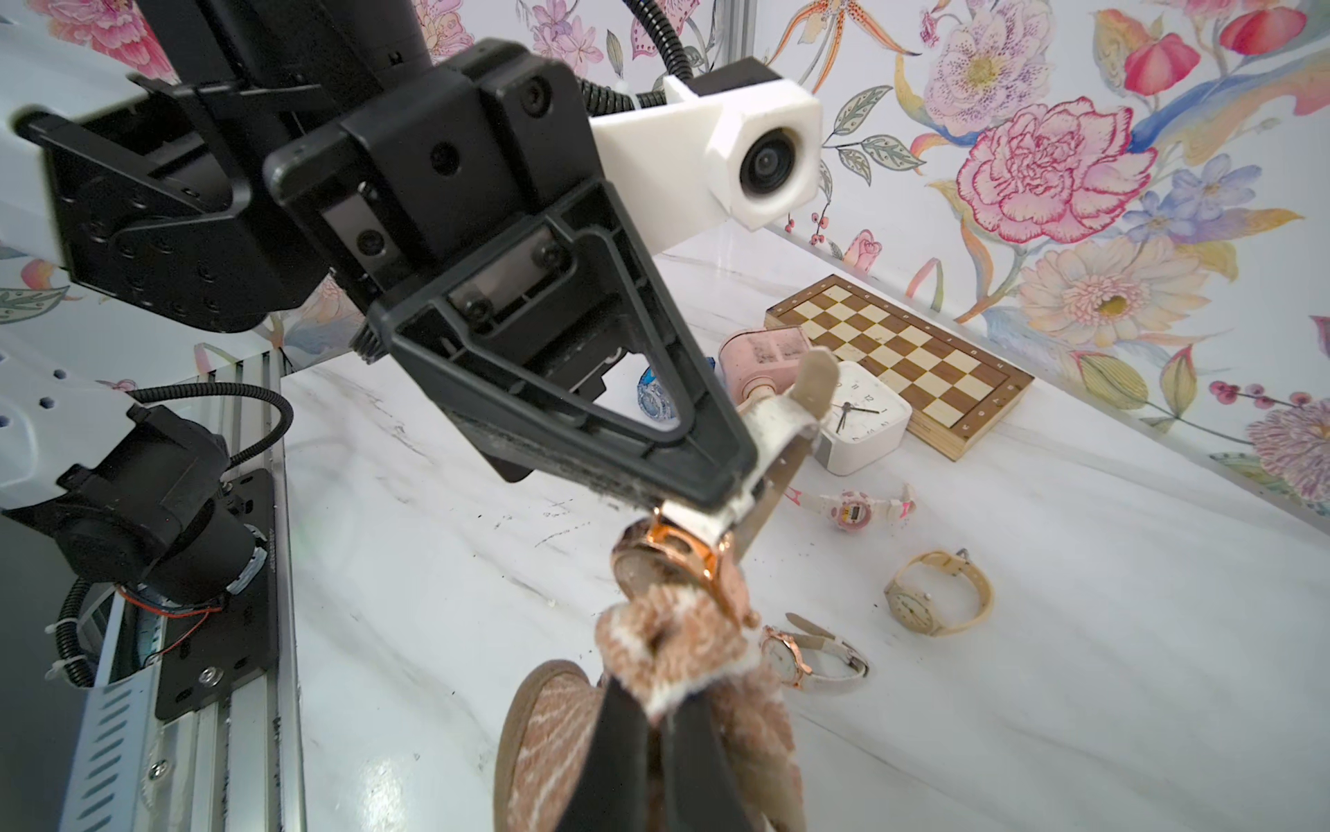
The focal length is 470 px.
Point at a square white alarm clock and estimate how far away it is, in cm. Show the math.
Location: (866, 420)
Endpoints: (849, 472), (878, 379)
Apparent size = sqrt((878 - 849)^2 + (472 - 379)^2) = 97 px
True size: about 9.3 cm
Distance = focal length * true size / apparent size = 470 * 9.3 / 97 = 45.1 cm
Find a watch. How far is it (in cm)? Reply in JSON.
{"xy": [907, 602], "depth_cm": 32.7}
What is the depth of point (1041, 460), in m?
0.419
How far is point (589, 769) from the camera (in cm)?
6.3
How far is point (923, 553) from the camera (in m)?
0.365
